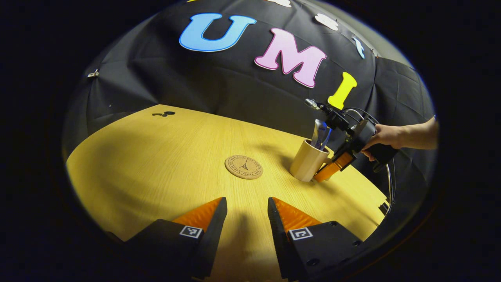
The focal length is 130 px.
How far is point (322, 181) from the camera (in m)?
0.34
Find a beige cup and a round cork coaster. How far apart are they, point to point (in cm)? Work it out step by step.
Beige cup: pixel (309, 160), depth ≈ 29.2 cm
Round cork coaster: pixel (243, 167), depth ≈ 28.8 cm
Gap across the image ≈ 16.6 cm
Depth gap = 29.2 - 28.8 = 0.4 cm
Distance = sqrt(gap across the image^2 + depth gap^2) = sqrt(16.6^2 + 0.4^2) = 16.6 cm
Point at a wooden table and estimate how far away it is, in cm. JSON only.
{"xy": [156, 157], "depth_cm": 20.4}
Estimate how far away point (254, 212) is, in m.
0.17
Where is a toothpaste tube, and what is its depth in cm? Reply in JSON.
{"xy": [318, 132], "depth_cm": 28.8}
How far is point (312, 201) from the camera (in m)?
0.23
